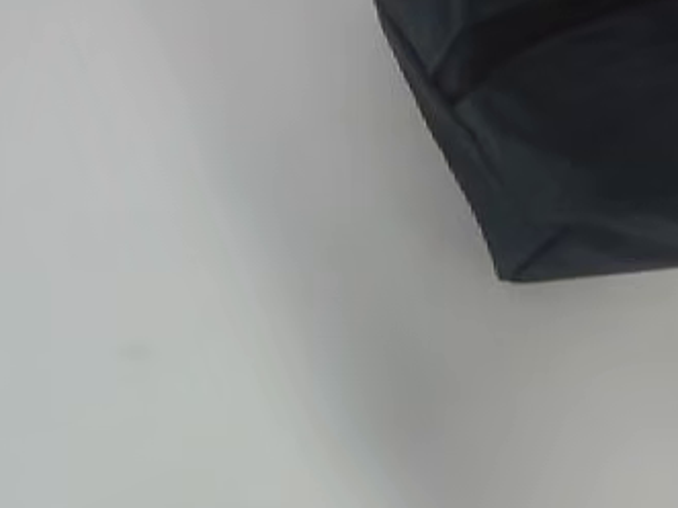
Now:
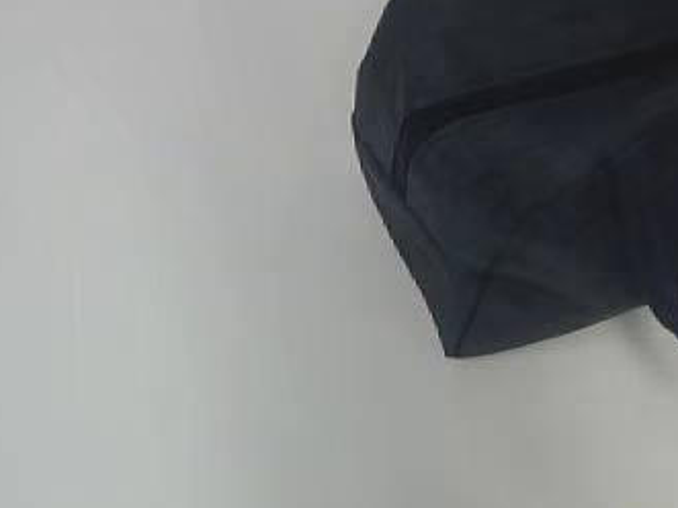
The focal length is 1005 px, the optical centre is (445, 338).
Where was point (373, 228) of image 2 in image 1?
[402, 102]
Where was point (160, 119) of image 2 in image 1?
out of view
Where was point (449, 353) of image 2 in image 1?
[505, 276]
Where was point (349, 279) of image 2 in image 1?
[371, 175]
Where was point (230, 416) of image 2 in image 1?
[228, 362]
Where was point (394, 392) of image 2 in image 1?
[435, 326]
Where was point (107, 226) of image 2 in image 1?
[44, 107]
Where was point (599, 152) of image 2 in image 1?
out of view
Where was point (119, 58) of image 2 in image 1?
out of view
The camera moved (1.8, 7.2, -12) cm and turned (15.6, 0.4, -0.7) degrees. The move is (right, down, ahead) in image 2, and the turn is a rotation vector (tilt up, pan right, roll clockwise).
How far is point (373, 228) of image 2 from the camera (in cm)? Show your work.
In image 1: (402, 102)
Lens distortion: small
Without the rotation = (402, 102) rotated by (-15.6, -0.4, 0.7) degrees = (397, 379)
Parallax in y = 379 - 228 = 151 px
Pixels from centre = 379 - 338 = 41 px
Depth = (focal length * move down - pixels from centre * move ahead) / parallax = (1005 * 7.2 - 41 * (-12)) / 151 = (7236 - (-492)) / 151 = 7728 / 151 = 51.2 cm
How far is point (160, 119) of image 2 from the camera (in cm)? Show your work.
In image 1: out of view, so can't triangulate
Estimated depth ~ 52.0 cm
